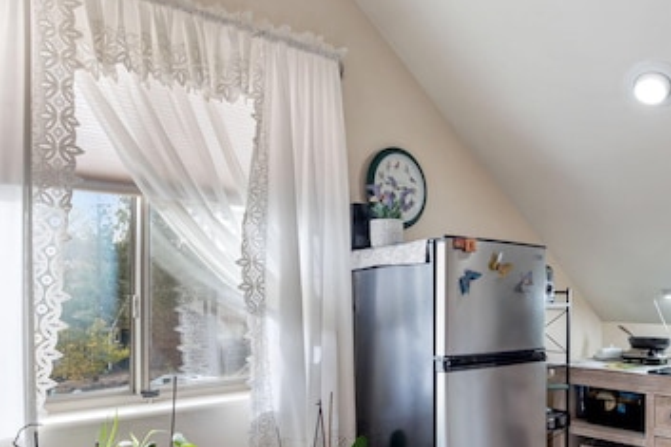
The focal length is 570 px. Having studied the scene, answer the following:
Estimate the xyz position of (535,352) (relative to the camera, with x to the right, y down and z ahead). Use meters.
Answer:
(0.80, 0.52, 2.16)

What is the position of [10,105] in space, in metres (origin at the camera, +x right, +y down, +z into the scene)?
(-0.86, -0.30, 1.73)

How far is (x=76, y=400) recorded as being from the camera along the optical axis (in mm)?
1926

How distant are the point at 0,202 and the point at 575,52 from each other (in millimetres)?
2074

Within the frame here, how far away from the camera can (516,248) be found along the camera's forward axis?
214cm

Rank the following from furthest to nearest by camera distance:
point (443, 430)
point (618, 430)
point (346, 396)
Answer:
point (618, 430)
point (346, 396)
point (443, 430)

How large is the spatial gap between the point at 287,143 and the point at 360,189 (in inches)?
19.0

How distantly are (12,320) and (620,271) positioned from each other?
2871 mm

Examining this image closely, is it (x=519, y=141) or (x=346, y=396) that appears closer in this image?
(x=346, y=396)

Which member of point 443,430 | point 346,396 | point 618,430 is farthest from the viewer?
point 618,430

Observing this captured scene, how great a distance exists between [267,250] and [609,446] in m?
2.15

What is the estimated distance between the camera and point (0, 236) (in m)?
1.68

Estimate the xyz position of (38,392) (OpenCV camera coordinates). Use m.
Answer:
(-0.80, 0.47, 1.64)

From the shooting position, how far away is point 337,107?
7.78 feet

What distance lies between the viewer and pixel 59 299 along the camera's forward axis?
165cm

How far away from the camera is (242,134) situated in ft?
7.17

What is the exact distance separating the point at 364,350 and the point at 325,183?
686 mm

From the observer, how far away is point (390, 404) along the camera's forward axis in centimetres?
212

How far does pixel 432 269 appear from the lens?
197cm

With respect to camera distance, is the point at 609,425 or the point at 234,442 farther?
the point at 609,425

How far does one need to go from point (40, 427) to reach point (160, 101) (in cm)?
106

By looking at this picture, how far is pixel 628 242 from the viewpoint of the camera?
9.47ft
